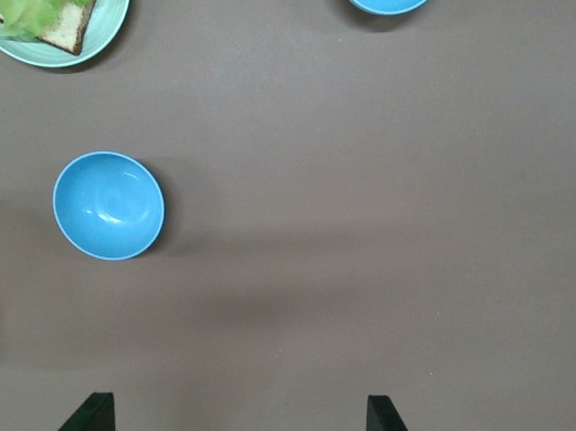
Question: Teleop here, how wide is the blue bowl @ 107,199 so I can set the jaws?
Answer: 0.132 metres

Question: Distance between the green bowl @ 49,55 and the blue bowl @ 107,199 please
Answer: 0.185 metres

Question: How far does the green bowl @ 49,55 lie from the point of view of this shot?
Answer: 0.517 metres

